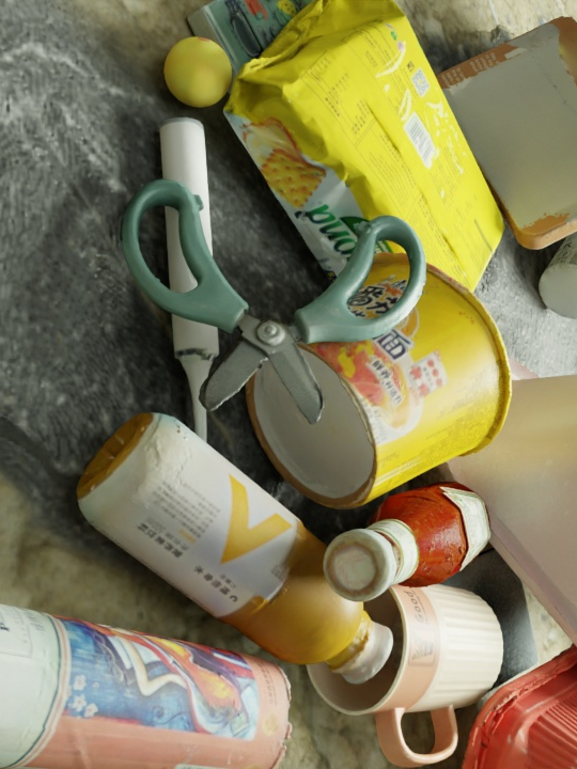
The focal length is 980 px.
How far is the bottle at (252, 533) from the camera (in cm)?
52.1
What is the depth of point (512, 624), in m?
0.721
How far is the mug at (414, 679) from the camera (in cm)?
61.1
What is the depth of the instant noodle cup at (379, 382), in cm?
59.7
